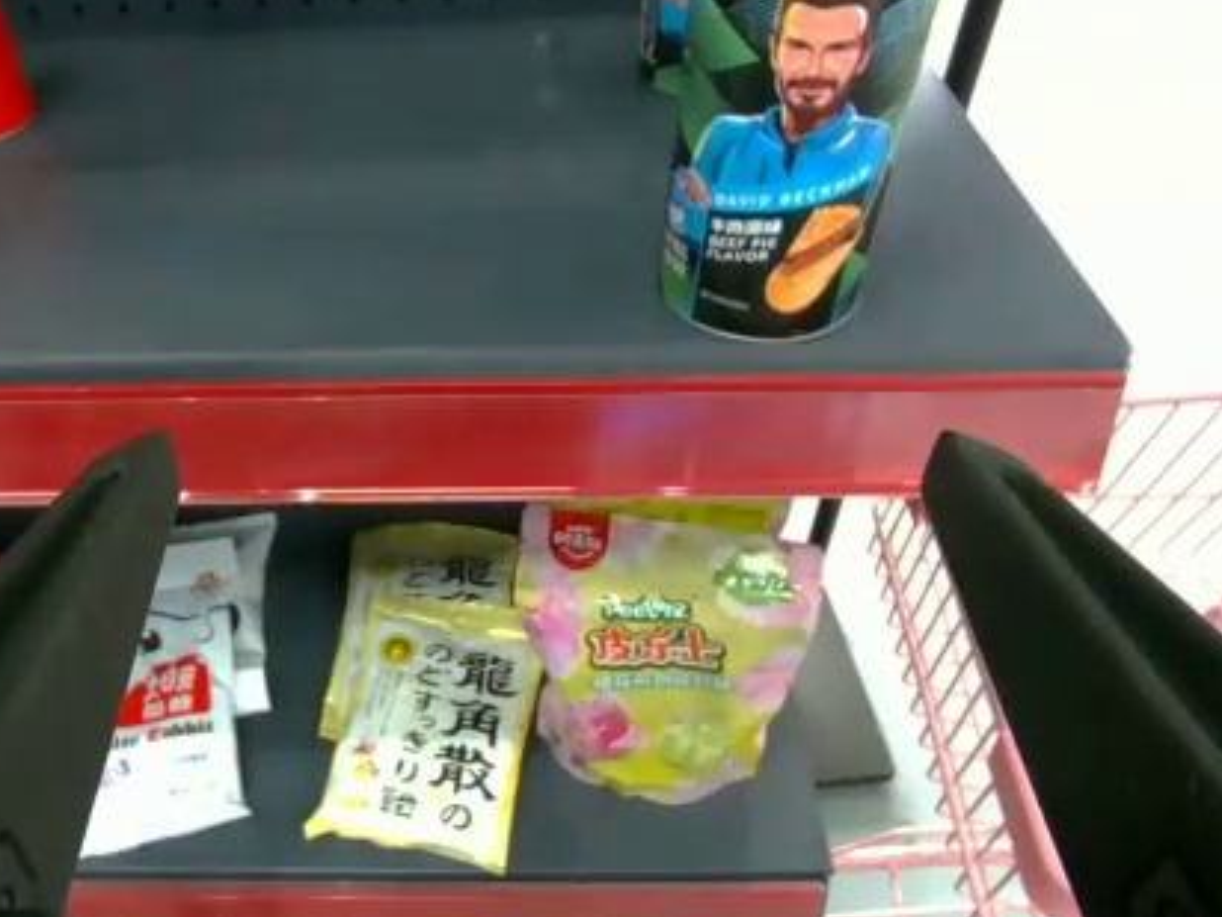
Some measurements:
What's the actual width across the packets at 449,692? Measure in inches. It measures about 4.8 inches.
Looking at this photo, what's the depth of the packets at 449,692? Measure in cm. Somewhere near 71.1 centimeters.
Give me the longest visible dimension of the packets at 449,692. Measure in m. It's 0.180 meters long.
